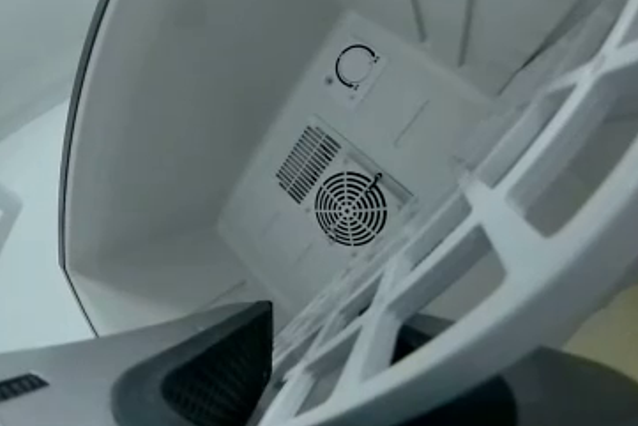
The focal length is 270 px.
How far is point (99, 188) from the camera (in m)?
0.186
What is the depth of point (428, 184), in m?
0.246
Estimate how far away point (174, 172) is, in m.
0.248
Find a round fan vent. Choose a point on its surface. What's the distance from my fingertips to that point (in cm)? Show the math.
Where the fingertips would meet: at (303, 307), depth ~ 10.7 cm
Round fan vent: at (350, 205), depth ~ 27.1 cm
Ahead = object depth - fingertip depth = 27.1 - 10.7 = 16.4 cm
Right of the fingertips ~ 3.9 cm
Down from the fingertips ~ -2.8 cm
Total distance = sqrt(ahead**2 + right**2 + down**2) = sqrt(16.4**2 + 3.9**2 + (-2.8)**2) = 17.1 cm
